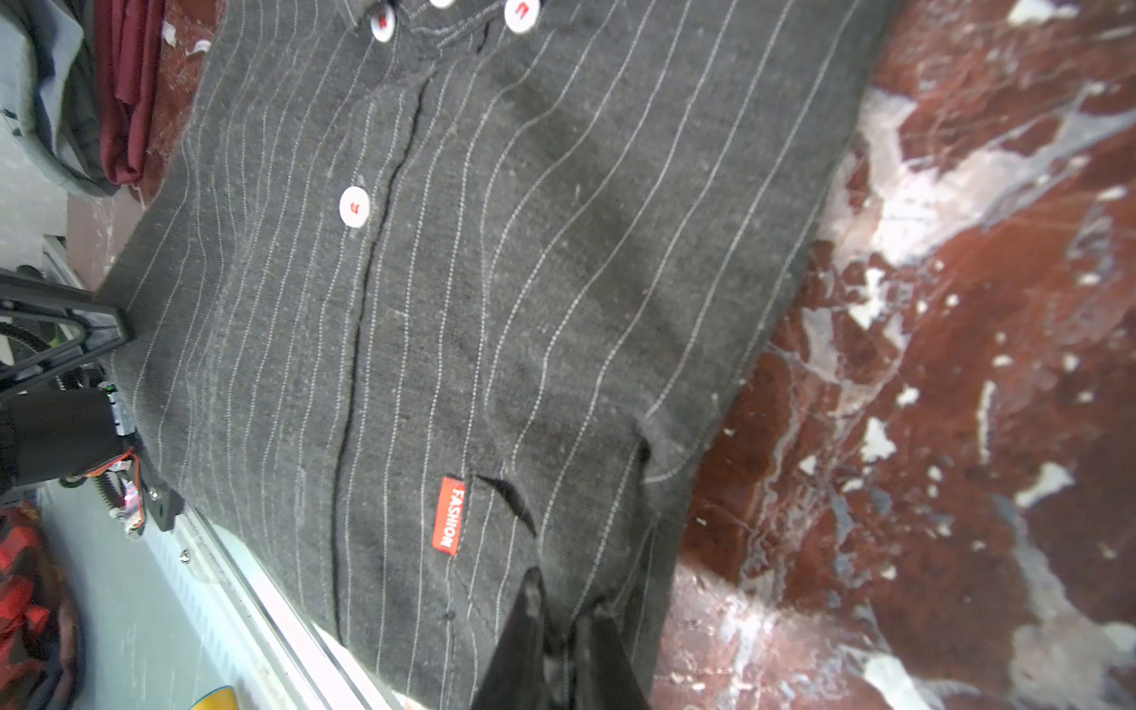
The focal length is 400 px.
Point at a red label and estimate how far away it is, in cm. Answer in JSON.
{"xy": [447, 521], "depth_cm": 11.9}
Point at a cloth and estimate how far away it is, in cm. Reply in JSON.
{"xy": [515, 338], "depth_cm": 9.9}
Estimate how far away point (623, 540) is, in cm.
8.8
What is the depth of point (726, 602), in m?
0.115
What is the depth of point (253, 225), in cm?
16.0
